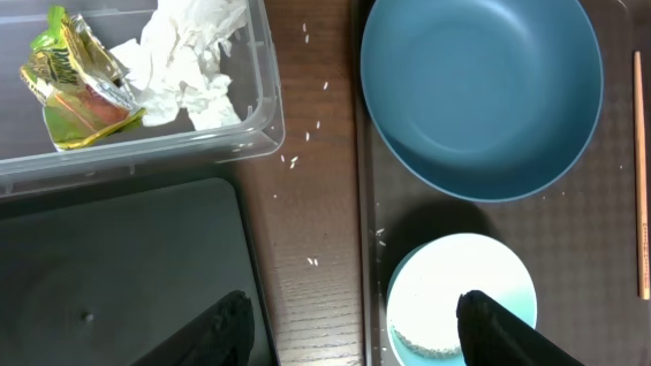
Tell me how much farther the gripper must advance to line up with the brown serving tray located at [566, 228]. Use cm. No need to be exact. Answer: Approximately 22 centimetres
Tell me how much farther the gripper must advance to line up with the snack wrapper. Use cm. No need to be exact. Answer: Approximately 19 centimetres
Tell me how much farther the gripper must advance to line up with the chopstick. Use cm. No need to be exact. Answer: Approximately 27 centimetres
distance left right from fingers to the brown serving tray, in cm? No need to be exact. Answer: Right 20 centimetres
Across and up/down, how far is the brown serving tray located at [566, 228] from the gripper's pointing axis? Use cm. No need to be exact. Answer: Right 20 centimetres; down 12 centimetres
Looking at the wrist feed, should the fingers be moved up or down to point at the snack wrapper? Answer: Up
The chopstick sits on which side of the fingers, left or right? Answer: Right
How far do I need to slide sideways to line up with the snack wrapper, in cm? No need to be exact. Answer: Left 19 centimetres
